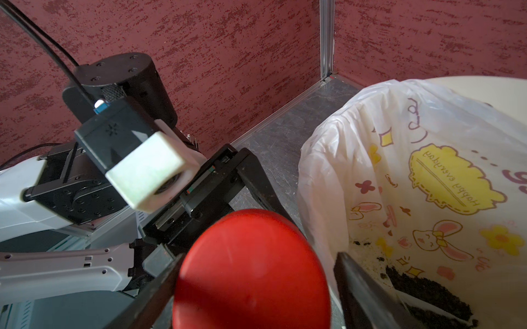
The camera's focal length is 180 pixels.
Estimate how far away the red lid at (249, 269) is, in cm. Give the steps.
True size: about 5.7 cm
Edges: (181, 269), (322, 269)
Size in pixels = 322 - 181 = 141 px
Distance = focal length * true size / size in pixels = 180 * 5.7 / 141 = 7.3 cm
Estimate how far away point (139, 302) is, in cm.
6.5
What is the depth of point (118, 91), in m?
0.137
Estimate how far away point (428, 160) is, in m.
0.238
